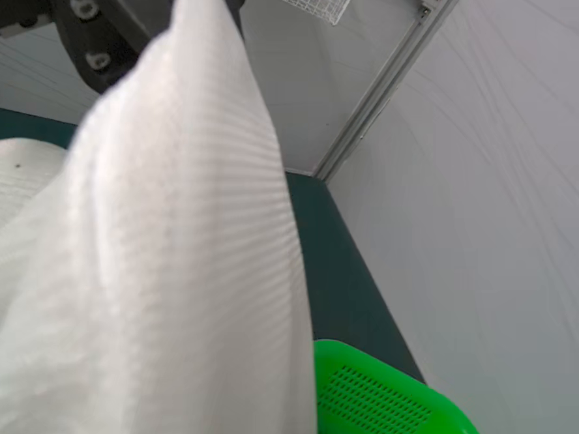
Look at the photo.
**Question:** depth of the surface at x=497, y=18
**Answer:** I'd say 72.2 cm.

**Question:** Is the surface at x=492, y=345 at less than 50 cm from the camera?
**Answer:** No.

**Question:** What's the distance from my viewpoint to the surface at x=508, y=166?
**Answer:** It's 66.9 cm away.

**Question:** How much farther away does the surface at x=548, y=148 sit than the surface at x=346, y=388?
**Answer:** 11.7 cm.

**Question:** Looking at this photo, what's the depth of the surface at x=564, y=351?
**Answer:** About 57.6 cm from the camera.

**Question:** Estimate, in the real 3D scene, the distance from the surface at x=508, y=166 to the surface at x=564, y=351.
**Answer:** Around 24.8 cm, point to point.

